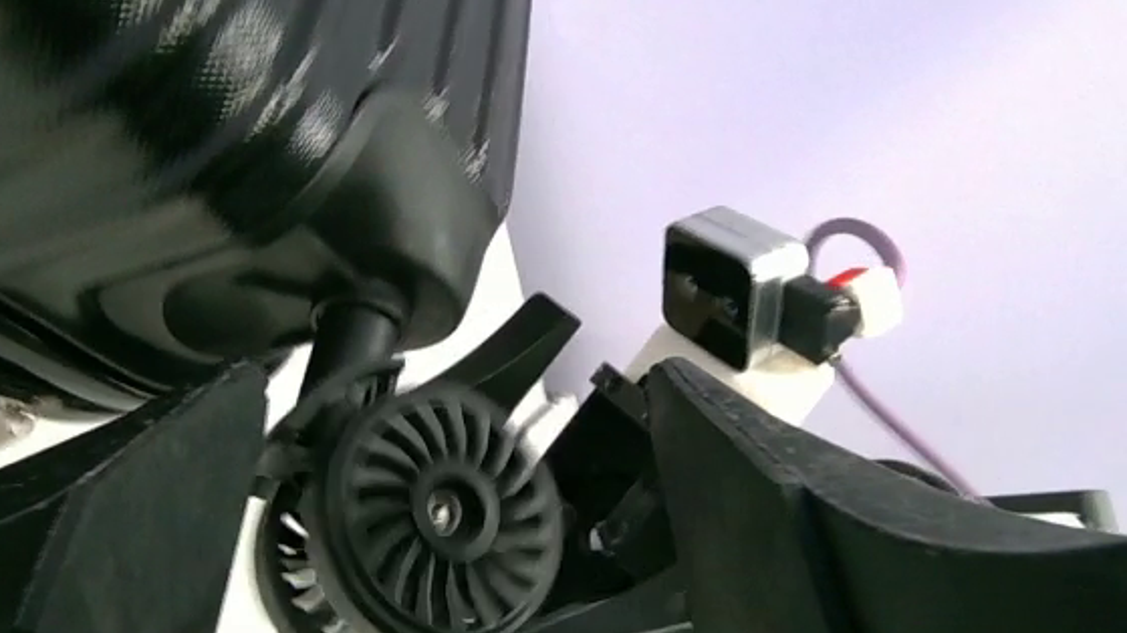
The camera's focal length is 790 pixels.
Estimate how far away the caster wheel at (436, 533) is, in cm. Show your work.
Actual size ≈ 6.0 cm
Edge pixels: (351, 425), (513, 631)
Size in the image = √((513 - 351)² + (631 - 425)²) = 262 px
Depth = focal length × actual size / size in the image = 790 × 6.0 / 262 = 18.1 cm
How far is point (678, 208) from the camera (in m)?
0.745
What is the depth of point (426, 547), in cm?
18.1
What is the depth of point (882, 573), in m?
0.065
